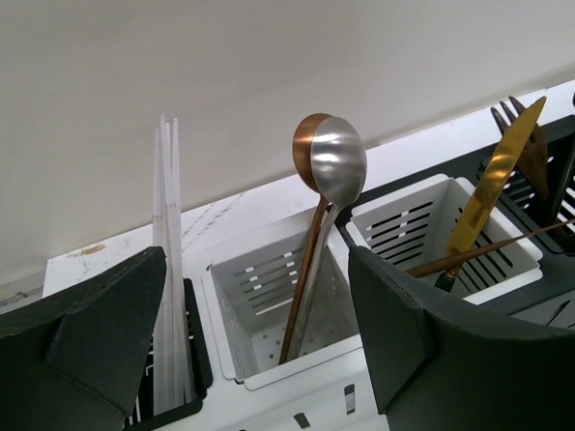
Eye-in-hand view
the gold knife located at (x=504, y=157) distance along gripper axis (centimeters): 8
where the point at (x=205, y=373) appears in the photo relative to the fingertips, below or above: below
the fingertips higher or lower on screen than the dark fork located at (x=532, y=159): lower
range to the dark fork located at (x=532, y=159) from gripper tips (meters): 0.21
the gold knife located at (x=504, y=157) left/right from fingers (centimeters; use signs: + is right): 14
